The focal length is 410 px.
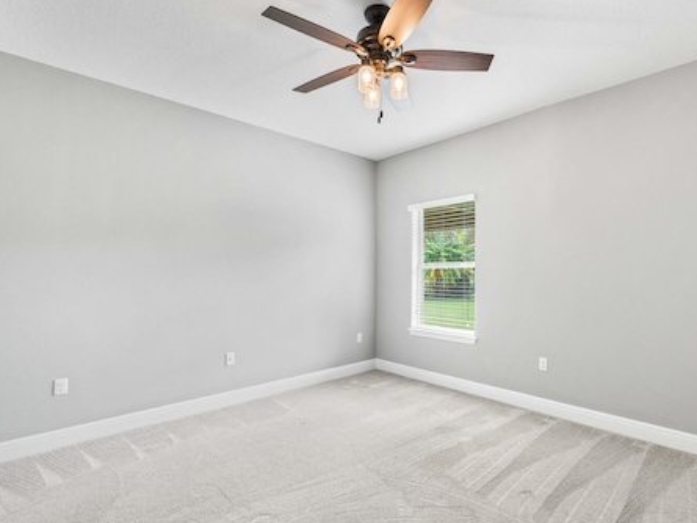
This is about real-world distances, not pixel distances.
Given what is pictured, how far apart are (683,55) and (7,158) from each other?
4.65 m

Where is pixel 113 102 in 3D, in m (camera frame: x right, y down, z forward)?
(-1.81, -1.24, 3.49)

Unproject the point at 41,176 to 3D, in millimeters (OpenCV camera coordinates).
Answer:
(-2142, -598, 3194)

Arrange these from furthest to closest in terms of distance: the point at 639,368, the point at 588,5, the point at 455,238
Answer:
the point at 455,238, the point at 639,368, the point at 588,5

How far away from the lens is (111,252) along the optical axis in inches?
136

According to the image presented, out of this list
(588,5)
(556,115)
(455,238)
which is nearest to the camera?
(588,5)

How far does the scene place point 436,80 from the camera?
3082 millimetres

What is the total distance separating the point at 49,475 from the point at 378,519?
2123mm

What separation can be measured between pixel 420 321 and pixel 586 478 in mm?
2614

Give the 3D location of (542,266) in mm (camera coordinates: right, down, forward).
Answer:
(1769, 52, 3495)

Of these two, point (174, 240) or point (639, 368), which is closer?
point (639, 368)

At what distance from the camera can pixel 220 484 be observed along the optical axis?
2524 mm

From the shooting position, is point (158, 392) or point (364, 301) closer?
point (158, 392)

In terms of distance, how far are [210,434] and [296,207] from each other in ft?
7.78

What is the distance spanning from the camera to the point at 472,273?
167 inches

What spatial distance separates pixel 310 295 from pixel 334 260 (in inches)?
20.5

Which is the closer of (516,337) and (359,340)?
(516,337)

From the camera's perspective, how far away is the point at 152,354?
3.61m

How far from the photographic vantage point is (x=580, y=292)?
10.6 feet

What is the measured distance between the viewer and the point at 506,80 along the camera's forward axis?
3035 mm

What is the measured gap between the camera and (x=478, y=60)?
82.1 inches

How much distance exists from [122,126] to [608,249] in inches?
158

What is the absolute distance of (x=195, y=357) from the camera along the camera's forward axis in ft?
12.5
